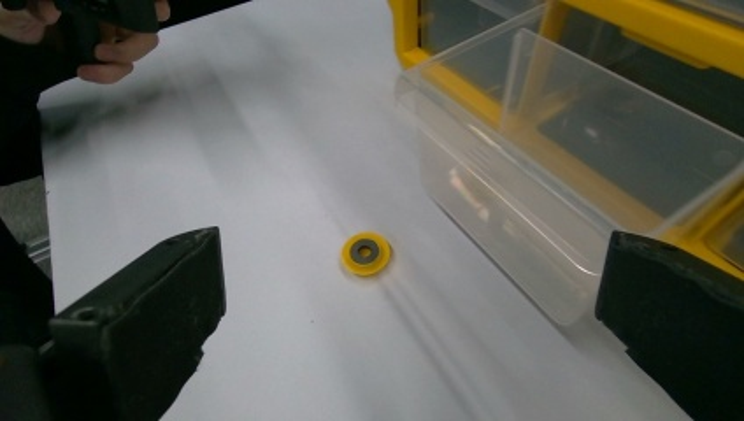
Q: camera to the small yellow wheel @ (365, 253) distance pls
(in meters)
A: ~0.235 meters
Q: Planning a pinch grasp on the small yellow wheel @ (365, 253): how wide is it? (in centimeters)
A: ~2.9 centimeters
